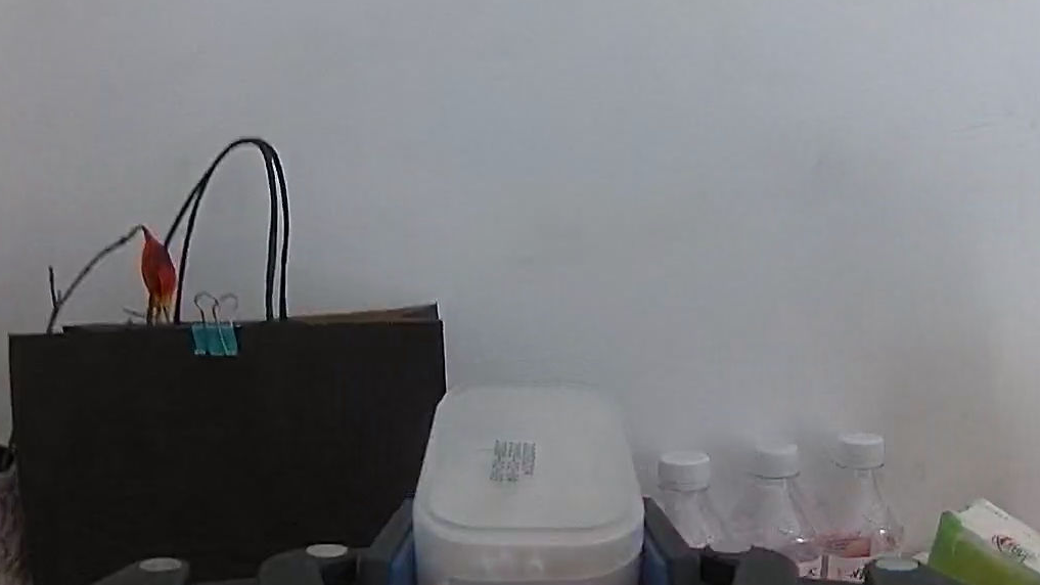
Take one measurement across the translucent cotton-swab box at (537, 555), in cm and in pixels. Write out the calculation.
Real size ≈ 3.6 cm
Edge pixels: (417, 555), (639, 555)
Size in pixels = 639 − 417 = 222 px
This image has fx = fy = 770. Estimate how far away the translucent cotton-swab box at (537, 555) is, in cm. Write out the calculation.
Distance = focal length × real size / size in pixels = 770 × 3.6 / 222 = 12.5 cm
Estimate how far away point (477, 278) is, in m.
0.478
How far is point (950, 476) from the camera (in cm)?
52.0
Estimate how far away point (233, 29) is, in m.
0.451
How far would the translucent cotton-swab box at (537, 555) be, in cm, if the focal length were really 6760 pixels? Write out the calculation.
Distance = focal length × real size / size in pixels = 6760 × 3.6 / 222 = 109.6 cm
